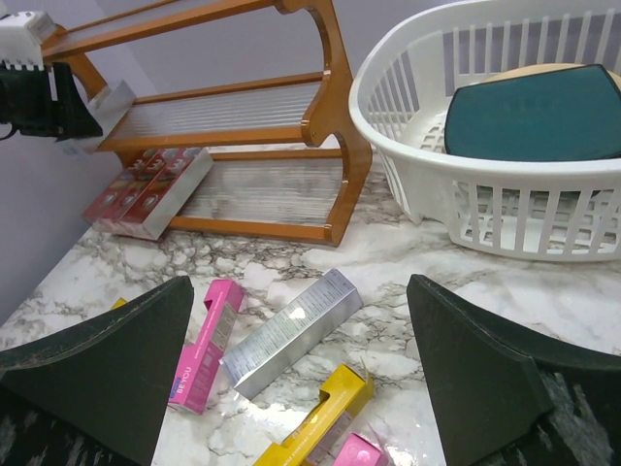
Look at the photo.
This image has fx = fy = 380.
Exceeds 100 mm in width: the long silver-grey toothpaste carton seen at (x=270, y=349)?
No
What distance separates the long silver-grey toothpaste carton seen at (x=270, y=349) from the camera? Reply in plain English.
Roughly 408 mm.
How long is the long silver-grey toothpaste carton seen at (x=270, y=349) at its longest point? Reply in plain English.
It measures roughly 165 mm.
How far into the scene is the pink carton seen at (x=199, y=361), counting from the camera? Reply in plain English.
Maybe 429 mm.
